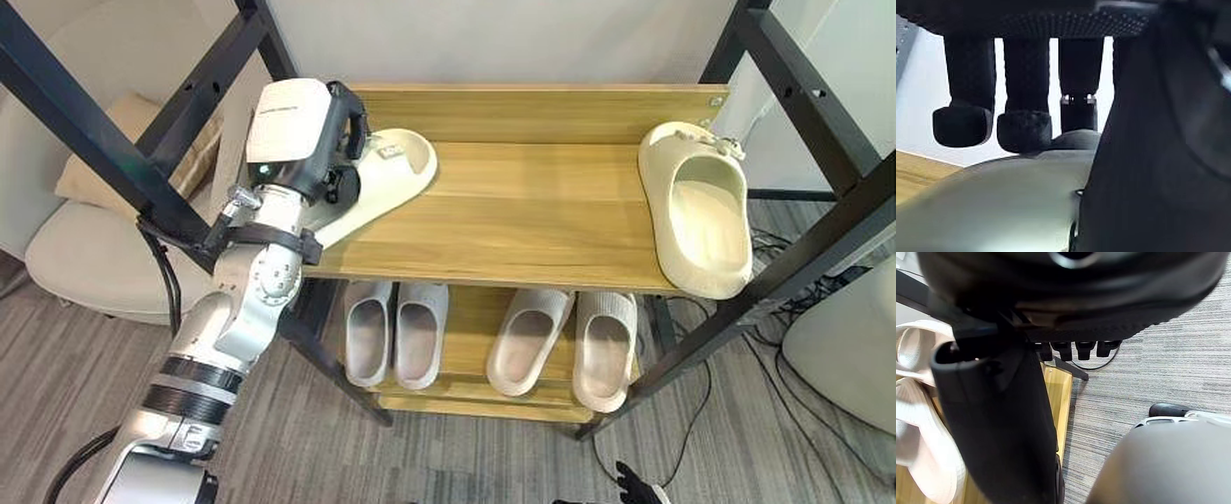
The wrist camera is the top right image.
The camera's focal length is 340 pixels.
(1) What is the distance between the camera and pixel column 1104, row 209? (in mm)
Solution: Approximately 62mm.
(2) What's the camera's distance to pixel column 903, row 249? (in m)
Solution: That's 0.145m.
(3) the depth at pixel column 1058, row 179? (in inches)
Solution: It's roughly 4.3in from the lens.
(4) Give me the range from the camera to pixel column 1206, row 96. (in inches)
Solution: 1.7in or so.
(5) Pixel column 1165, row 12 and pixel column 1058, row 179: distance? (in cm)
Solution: roughly 6.9cm
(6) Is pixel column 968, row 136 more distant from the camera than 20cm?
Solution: no
